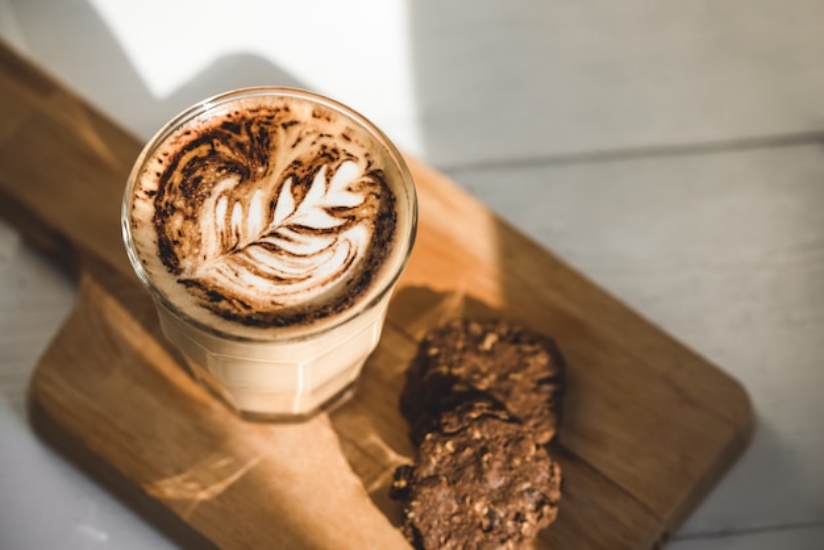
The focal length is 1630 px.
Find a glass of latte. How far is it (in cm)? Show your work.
Pixel: (271, 245)
Opposite edges: (256, 90), (287, 419)
Size in the image = sqrt((287 - 256)^2 + (419 - 90)^2) = 330 px
Actual size ≈ 10.0 cm
Distance = focal length * actual size / size in the image = 1630 * 10.0 / 330 = 49.4 cm
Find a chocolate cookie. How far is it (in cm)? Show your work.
Pixel: (486, 371)
Opposite edges: (407, 371), (562, 375)
Size in the image = sqrt((562 - 407)^2 + (375 - 371)^2) = 155 px
Actual size ≈ 5.1 cm
Distance = focal length * actual size / size in the image = 1630 * 5.1 / 155 = 53.6 cm
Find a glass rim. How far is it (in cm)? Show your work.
Pixel: (281, 94)
Opposite edges: (123, 196), (415, 228)
Size in the image = sqrt((415 - 123)^2 + (228 - 196)^2) = 294 px
Actual size ≈ 9.0 cm
Distance = focal length * actual size / size in the image = 1630 * 9.0 / 294 = 49.9 cm
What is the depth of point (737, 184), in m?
0.615
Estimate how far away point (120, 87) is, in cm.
62.6
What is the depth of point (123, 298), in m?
0.548
